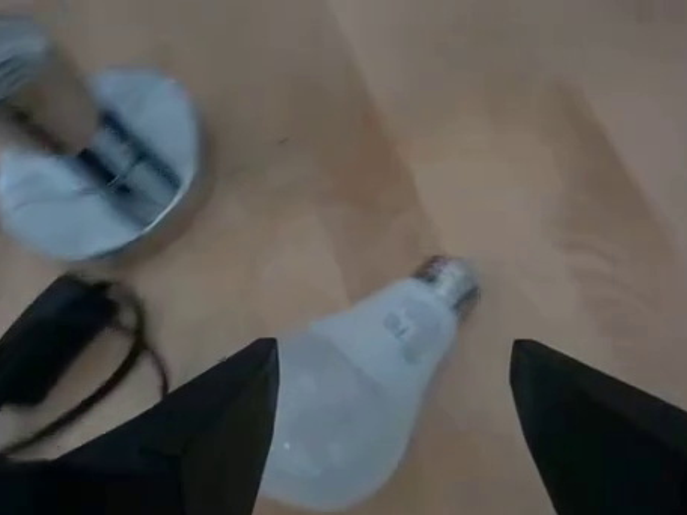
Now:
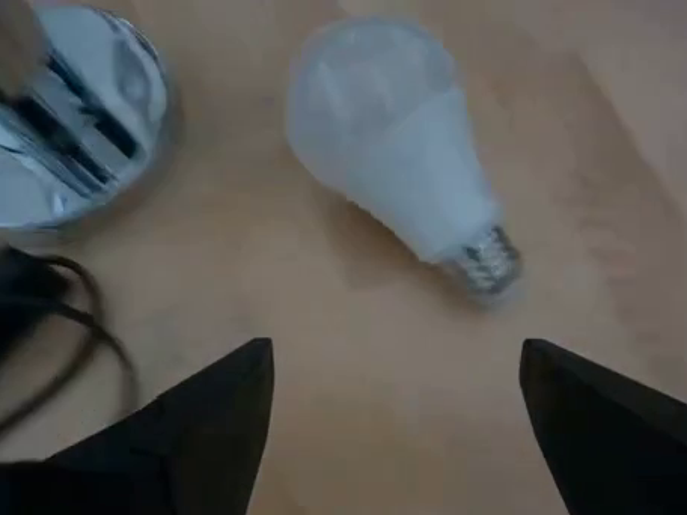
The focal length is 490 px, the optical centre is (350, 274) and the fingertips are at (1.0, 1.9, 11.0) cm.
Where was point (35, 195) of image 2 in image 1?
[100, 226]
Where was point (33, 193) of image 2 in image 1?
[99, 225]
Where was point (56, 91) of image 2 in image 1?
[112, 143]
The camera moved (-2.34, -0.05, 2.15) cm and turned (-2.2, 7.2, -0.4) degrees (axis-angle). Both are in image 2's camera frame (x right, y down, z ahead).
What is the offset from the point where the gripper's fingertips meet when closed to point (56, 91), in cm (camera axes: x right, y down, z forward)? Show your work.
Match in image 1: (112, 143)
Lens distortion: small
Corrected for the turn = (112, 143) rotated by (2.2, -7.2, 0.4) degrees = (28, 110)
Parallax in x = 28 - 56 = -28 px
Pixels from centre = 28 - 350 = -322 px
Depth = (focal length * move right - pixels from centre * move ahead) / parallax = (490 * (-2.34) - (-322) * 2.15) / (-28) = (-1146.6 - (-692.3)) / (-28) = -454.3 / (-28) = 16.2 cm
Right of the camera ~ -9.9 cm
Down from the camera ~ -6.1 cm
From the fingertips = (right, down, depth) - fingertips = (-9.9, -6.1, 16.2) - (1.0, 1.9, 11.0) = (-10.9, -8.0, 5.2) cm
Between the fingers? no
